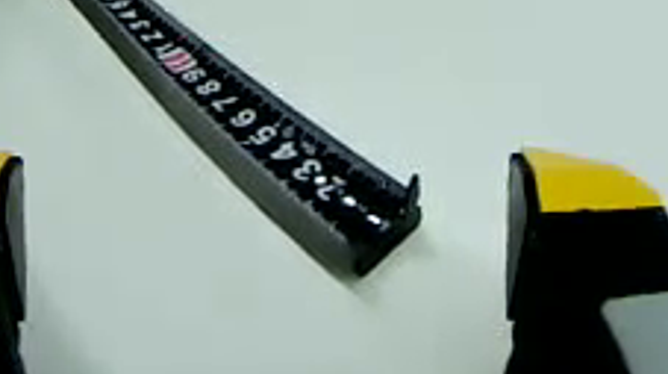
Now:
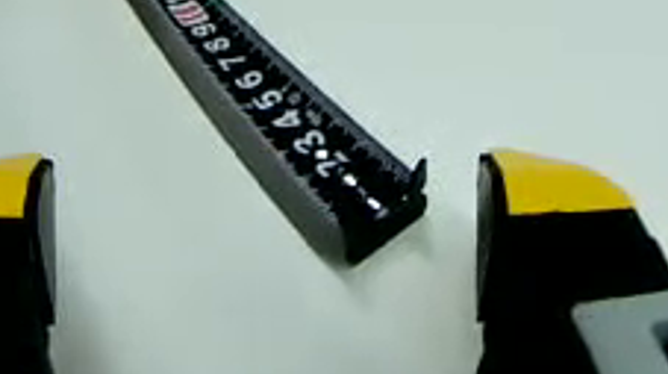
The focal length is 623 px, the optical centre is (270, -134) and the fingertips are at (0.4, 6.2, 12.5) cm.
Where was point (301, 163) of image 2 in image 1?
[302, 189]
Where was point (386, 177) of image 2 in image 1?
[382, 194]
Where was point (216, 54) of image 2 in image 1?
[208, 96]
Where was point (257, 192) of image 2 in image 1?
[261, 219]
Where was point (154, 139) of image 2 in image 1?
[157, 180]
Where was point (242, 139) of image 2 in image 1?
[243, 173]
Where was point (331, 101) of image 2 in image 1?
[323, 131]
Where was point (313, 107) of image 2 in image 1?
[307, 138]
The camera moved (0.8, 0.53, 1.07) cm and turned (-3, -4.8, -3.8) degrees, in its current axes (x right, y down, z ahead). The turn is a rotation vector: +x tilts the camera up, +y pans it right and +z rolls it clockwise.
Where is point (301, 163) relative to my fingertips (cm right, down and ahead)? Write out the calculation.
Same point in image 1: (302, 189)
Lens distortion: significant, but it mostly cancels in the depth
Corrected for the turn = (302, 189) rotated by (3, 4.8, 3.8) degrees = (333, 154)
Parallax in x = 333 - 301 = 32 px
Pixels from centre = 333 - 270 = 63 px
Depth = (focal length * move right - pixels from centre * move ahead) / parallax = (623 * 0.8 - 63 * 1.07) / 32 = (498.4 - 67.41) / 32 = 430.99 / 32 = 13.5 cm
Right of the camera: about 0.7 cm
Down from the camera: about 7.0 cm
From the fingertips = (right, down, depth) - fingertips = (0.7, 7.0, 13.5) - (0.4, 6.2, 12.5) = (0.3, 0.8, 1.0) cm
Is that point where the fingertips would close? maybe
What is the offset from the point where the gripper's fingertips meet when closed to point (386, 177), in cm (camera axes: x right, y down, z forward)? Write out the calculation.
Same point in image 1: (382, 194)
Lens distortion: significant, but it mostly cancels in the depth
Corrected for the turn = (382, 194) rotated by (3, 4.8, 3.8) degrees = (412, 167)
Parallax in x = 412 - 386 = 26 px
Pixels from centre = 412 - 270 = 142 px
Depth = (focal length * move right - pixels from centre * move ahead) / parallax = (623 * 0.8 - 142 * 1.07) / 26 = (498.4 - 151.94) / 26 = 346.46 / 26 = 13.3 cm
Right of the camera: about 2.7 cm
Down from the camera: about 7.4 cm
From the fingertips = (right, down, depth) - fingertips = (2.7, 7.4, 13.3) - (0.4, 6.2, 12.5) = (2.3, 1.2, 0.8) cm
Is that point where the fingertips would close? maybe
